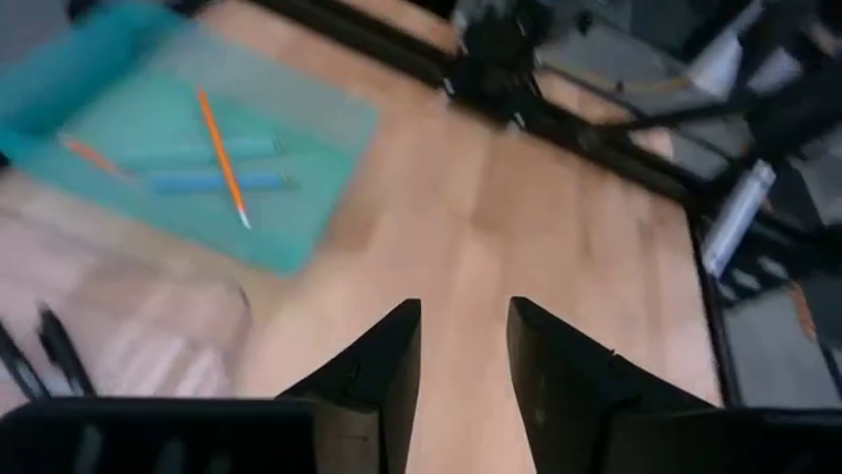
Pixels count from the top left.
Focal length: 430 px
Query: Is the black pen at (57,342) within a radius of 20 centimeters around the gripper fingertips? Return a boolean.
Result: false
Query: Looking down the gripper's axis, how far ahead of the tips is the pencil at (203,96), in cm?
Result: approximately 35.6 centimeters
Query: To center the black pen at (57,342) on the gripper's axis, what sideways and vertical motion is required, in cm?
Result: left 25.1 centimeters / down 10.1 centimeters
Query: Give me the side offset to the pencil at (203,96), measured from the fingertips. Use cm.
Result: left 23.6 centimeters
